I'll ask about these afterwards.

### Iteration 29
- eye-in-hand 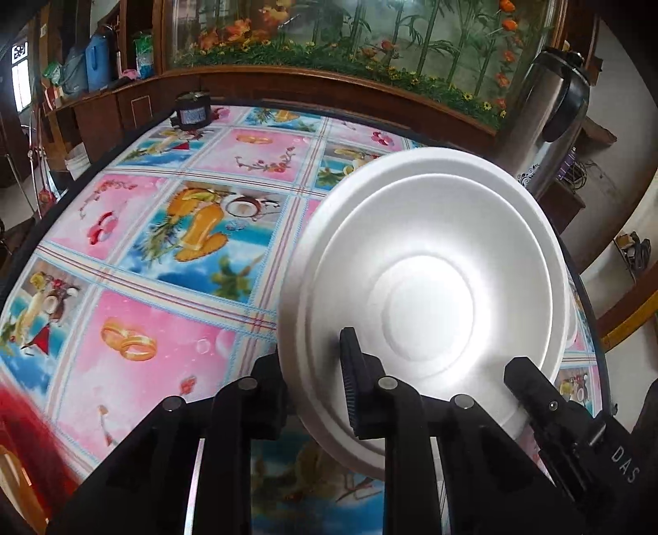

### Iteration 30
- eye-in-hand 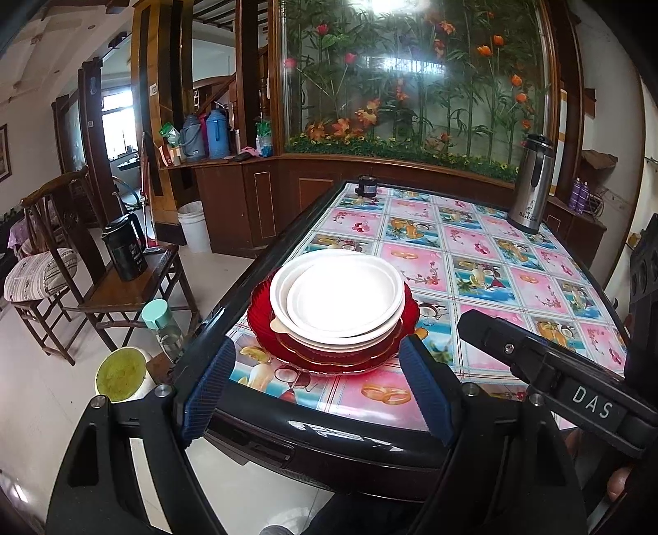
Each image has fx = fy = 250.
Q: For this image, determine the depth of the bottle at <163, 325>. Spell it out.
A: Four hundred thirty-three millimetres.
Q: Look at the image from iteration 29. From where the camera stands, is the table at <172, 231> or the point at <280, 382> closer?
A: The point at <280, 382>.
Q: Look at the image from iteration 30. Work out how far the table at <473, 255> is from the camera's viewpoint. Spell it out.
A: Four hundred sixty-nine millimetres.
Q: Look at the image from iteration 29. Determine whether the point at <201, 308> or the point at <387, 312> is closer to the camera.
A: The point at <387, 312>.
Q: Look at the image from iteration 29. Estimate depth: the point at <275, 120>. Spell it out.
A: Three hundred sixty-six millimetres.
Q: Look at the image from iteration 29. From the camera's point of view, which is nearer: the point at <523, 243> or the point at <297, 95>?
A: The point at <523, 243>.
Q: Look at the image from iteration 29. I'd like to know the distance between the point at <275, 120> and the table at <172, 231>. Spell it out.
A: Two hundred seventy-six millimetres.
